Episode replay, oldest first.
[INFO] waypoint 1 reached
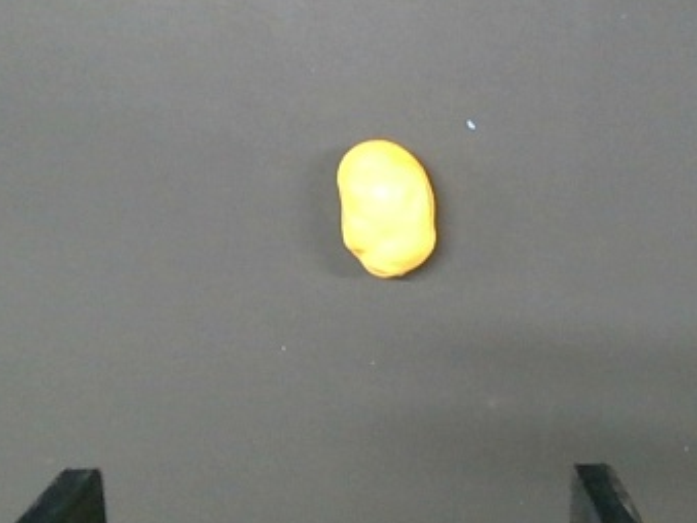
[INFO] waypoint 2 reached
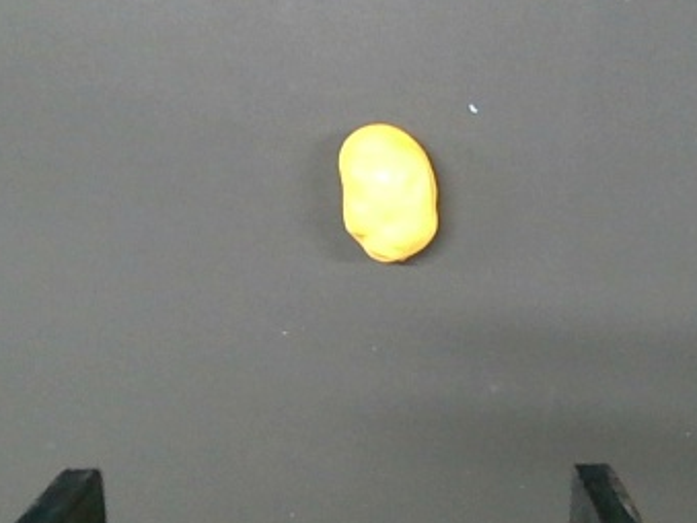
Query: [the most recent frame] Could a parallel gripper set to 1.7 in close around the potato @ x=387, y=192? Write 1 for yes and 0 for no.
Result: 0
